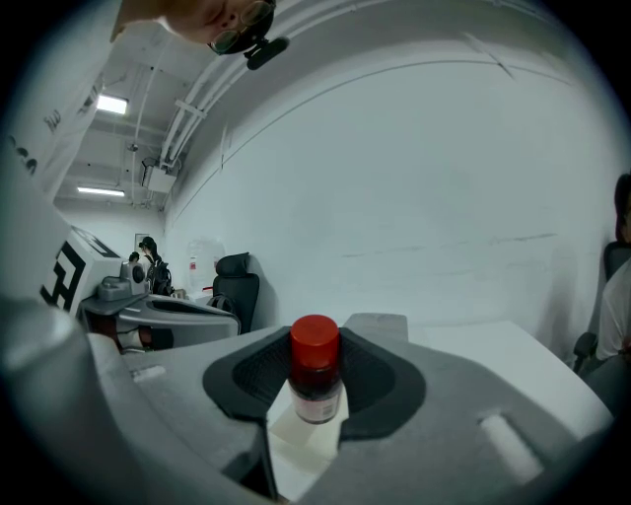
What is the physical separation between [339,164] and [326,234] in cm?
35.1

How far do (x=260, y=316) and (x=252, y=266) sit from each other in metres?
0.343

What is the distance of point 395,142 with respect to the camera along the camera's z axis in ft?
1.734

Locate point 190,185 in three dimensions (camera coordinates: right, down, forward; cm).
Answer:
(-201.1, -103.6, 183.0)

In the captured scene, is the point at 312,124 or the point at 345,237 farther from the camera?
the point at 312,124

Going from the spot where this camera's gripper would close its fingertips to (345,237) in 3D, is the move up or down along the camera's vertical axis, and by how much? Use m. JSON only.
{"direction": "up", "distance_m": 0.115}

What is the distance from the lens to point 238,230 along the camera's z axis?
1.061 meters

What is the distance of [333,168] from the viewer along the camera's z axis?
0.678m

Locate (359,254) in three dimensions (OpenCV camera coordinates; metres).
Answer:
(0.178, 0.016, 0.622)

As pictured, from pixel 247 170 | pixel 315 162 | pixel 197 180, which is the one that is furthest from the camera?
pixel 197 180

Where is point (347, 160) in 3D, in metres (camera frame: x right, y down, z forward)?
(0.143, -0.436, 0.642)

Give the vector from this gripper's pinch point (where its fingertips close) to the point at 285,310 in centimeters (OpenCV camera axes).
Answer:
(-18.0, 29.1, 71.8)

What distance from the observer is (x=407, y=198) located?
0.521 m

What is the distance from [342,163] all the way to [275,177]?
44.3cm

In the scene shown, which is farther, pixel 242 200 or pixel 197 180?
pixel 197 180

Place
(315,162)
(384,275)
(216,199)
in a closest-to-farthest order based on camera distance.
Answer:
(384,275)
(315,162)
(216,199)

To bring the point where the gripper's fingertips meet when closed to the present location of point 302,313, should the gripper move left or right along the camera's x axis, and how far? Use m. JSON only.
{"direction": "left", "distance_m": 0.076}

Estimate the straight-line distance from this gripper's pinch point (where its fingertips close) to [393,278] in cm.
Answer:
54.5

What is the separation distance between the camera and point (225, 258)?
97.6cm

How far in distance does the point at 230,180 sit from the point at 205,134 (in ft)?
5.622

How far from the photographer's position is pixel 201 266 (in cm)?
103.6

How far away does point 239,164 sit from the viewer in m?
1.100

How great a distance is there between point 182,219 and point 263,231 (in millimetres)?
2225

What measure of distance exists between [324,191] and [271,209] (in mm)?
365

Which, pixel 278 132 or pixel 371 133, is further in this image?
pixel 278 132

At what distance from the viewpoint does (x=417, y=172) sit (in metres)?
0.495

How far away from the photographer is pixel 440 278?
463 mm
